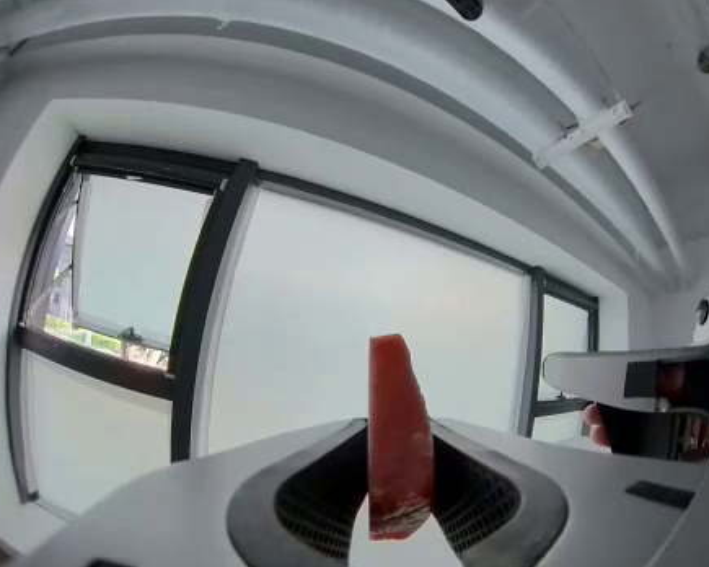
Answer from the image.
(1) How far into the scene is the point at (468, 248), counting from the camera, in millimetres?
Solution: 1099 mm
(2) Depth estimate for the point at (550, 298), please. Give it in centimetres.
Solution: 126.3 cm
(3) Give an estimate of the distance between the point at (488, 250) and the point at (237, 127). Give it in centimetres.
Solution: 118.1 cm
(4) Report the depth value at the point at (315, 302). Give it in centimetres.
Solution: 93.4 cm
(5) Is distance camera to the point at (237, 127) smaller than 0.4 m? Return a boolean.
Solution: false
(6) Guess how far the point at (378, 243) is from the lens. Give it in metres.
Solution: 1.036 m
